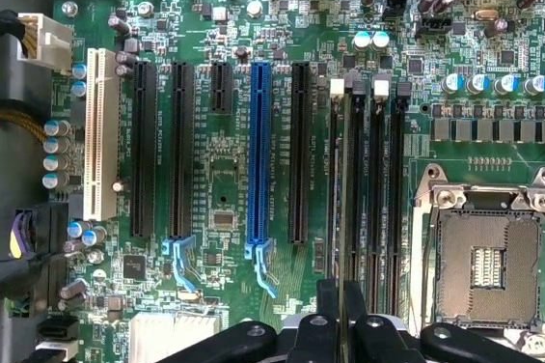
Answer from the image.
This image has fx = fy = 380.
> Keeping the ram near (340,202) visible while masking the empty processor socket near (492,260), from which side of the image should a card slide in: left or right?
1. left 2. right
2. right
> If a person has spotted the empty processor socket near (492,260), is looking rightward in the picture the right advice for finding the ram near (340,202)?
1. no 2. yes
1. no
